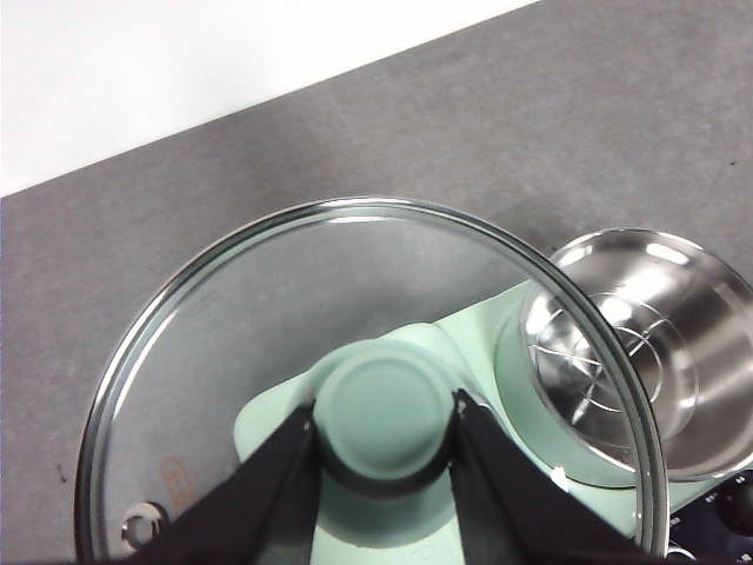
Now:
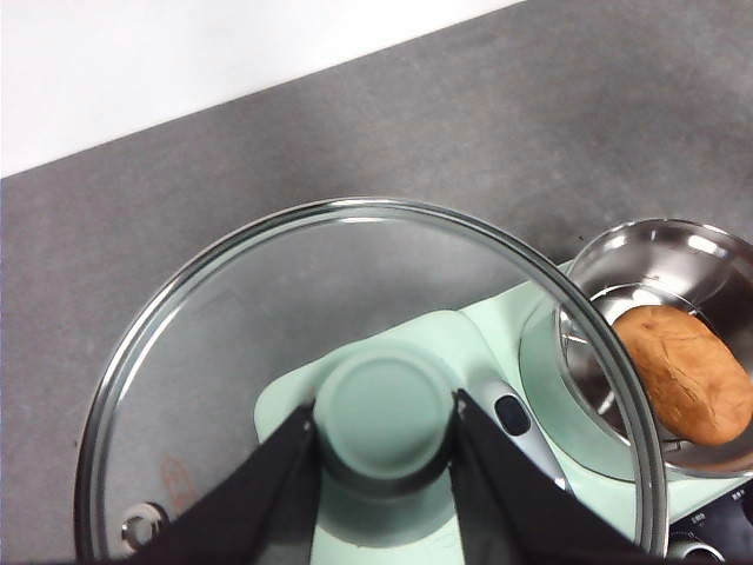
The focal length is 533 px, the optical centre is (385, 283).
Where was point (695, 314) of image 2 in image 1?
[663, 323]
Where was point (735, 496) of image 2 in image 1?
[709, 499]
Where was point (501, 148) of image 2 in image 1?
[474, 163]
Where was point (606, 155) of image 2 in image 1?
[576, 167]
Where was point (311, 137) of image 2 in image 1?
[287, 156]
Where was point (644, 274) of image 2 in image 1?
[612, 284]
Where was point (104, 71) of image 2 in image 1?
[78, 98]
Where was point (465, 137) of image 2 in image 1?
[438, 152]
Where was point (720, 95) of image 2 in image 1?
[685, 105]
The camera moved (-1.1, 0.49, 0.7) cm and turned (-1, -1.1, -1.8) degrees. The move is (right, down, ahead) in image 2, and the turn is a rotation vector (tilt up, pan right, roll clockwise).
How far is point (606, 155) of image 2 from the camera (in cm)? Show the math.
Match in image 1: (576, 167)
Lens distortion: small
Corrected for the turn = (576, 167) rotated by (1, 1.1, 1.8) degrees = (592, 163)
Shift in x = 592 - 606 = -14 px
Pixels from centre = 592 - 385 = 207 px
Depth = (focal length * move right - pixels from centre * move ahead) / shift = (533 * (-1.1) - 207 * 0.7) / (-14) = (-586.3 - 144.9) / (-14) = -731.2 / (-14) = 52.2 cm
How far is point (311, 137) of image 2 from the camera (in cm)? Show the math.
Match in image 1: (287, 156)
Lens distortion: small
Corrected for the turn = (287, 156) rotated by (1, 1.1, 1.8) degrees = (301, 144)
Shift in x = 301 - 311 = -10 px
Pixels from centre = 301 - 385 = -84 px
Depth = (focal length * move right - pixels from centre * move ahead) / shift = (533 * (-1.1) - (-84) * 0.7) / (-10) = (-586.3 - (-58.8)) / (-10) = -527.5 / (-10) = 52.8 cm
